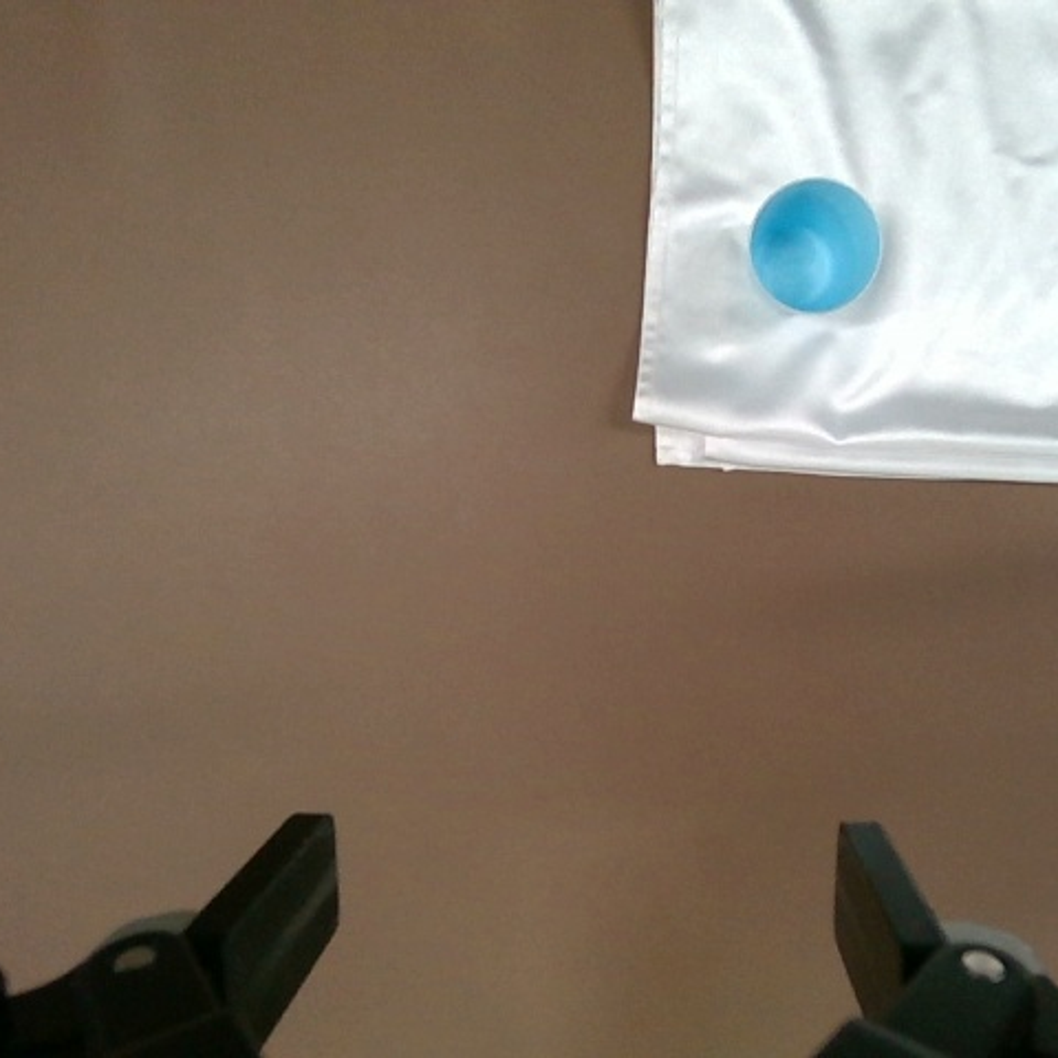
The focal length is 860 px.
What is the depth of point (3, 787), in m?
0.632
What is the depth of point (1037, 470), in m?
0.580
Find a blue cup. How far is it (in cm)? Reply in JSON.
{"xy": [814, 247], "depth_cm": 53.2}
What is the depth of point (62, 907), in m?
0.646
